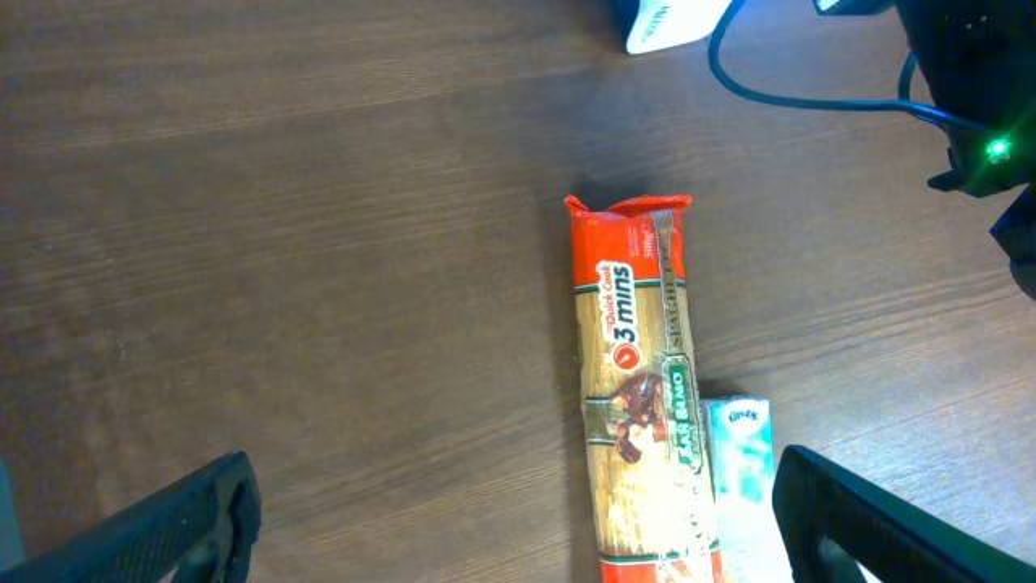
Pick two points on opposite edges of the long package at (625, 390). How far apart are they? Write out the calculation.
Physical size ≈ 7.8 cm
Opposite edges: (581, 394), (694, 385)
Apparent size = √((694 - 581)² + (394 - 385)²) = 113 px
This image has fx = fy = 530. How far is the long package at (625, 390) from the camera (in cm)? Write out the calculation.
Distance = focal length · physical size / apparent size = 530 · 7.8 / 113 = 36.6 cm
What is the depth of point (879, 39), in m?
0.49
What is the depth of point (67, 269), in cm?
33.2
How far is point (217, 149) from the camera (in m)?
0.36
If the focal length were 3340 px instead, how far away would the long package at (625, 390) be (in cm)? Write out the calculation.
Distance = focal length · physical size / apparent size = 3340 · 7.8 / 113 = 230.5 cm
